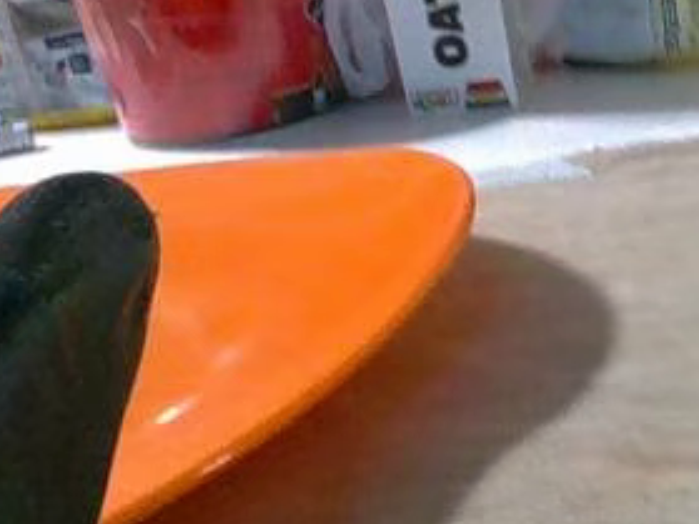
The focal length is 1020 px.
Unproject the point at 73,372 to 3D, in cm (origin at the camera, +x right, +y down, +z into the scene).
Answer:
(-2.1, 0.8, 8.0)

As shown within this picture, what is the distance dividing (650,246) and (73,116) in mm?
371

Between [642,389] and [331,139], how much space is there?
9.78 inches

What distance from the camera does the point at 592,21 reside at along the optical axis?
426mm

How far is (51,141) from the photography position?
0.50m

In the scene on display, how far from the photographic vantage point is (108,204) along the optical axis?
9.4 cm

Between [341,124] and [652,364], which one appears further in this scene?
[341,124]

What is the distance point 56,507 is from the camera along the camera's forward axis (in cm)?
7.8

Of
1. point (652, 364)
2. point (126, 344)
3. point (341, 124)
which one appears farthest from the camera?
point (341, 124)

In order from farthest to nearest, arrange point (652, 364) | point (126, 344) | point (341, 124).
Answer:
point (341, 124), point (652, 364), point (126, 344)

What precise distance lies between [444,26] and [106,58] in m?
0.15

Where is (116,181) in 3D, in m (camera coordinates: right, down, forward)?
(-0.023, -0.008, 0.099)

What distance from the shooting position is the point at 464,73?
40.0cm

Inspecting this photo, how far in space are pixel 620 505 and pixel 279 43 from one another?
31.4 cm

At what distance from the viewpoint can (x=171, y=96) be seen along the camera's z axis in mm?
429

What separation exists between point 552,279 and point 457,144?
148 mm

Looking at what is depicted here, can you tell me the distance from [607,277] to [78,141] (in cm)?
33.6

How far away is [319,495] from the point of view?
0.16 m

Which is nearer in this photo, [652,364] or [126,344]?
[126,344]

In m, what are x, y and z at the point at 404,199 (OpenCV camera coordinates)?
(0.012, -0.014, 0.228)

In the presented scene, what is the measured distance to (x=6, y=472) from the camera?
2.71 inches

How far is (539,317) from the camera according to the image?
0.21 meters
